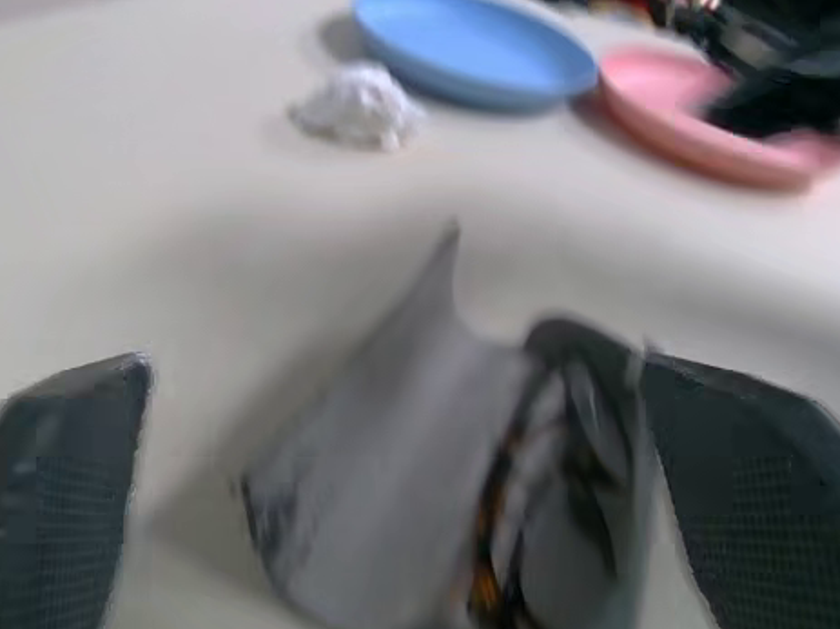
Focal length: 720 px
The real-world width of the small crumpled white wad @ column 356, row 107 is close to 0.05m.
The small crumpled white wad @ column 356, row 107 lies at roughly 0.39m from the camera.
